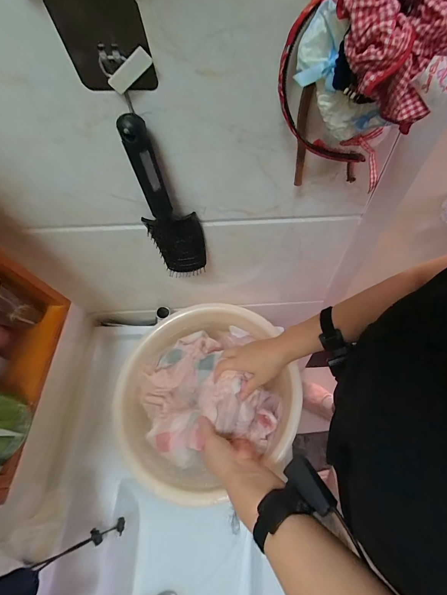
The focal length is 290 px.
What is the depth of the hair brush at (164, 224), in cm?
37.1
